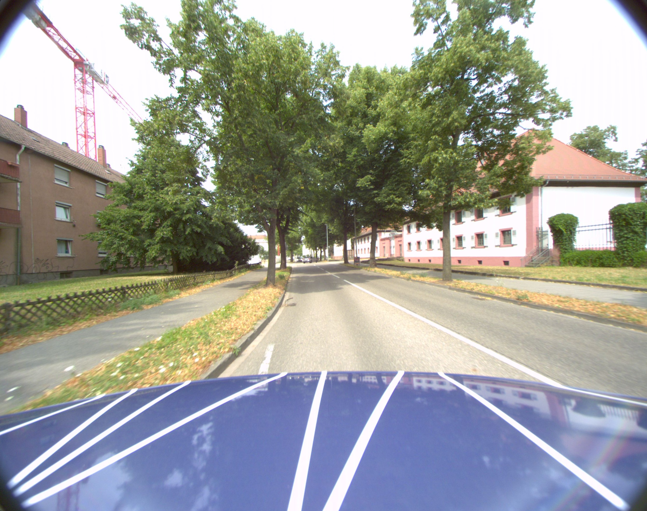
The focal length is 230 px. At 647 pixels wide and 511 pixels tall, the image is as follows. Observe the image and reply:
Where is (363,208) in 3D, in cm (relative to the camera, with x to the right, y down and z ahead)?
(407, -520, 2384)

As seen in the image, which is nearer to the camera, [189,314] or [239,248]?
[189,314]

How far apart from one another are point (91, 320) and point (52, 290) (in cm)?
1129

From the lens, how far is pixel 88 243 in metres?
19.5

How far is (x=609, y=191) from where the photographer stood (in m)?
19.7

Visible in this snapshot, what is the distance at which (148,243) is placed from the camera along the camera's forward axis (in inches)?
657

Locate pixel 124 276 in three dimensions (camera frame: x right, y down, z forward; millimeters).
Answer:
(-17427, 1634, 19727)

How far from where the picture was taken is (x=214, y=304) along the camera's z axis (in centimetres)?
812

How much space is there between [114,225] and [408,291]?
67.6ft

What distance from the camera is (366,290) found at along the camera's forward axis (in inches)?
443

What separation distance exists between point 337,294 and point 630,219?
17796 millimetres

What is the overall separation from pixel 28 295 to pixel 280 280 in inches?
463

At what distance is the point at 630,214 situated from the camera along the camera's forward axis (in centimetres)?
1316

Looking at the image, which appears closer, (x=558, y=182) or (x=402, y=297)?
(x=402, y=297)

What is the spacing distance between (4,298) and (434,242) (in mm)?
37585

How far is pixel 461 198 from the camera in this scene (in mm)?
10434

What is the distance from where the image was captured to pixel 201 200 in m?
8.56

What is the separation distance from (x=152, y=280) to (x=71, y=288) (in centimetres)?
373

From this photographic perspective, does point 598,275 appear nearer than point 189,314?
No

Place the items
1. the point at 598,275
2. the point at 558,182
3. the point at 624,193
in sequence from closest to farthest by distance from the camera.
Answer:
the point at 598,275 < the point at 558,182 < the point at 624,193

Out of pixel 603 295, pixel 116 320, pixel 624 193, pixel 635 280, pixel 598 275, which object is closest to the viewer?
pixel 116 320

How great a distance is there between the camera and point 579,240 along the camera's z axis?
19.4 metres

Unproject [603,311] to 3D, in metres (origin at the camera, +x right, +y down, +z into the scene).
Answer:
(7.06, 1.36, 5.75)
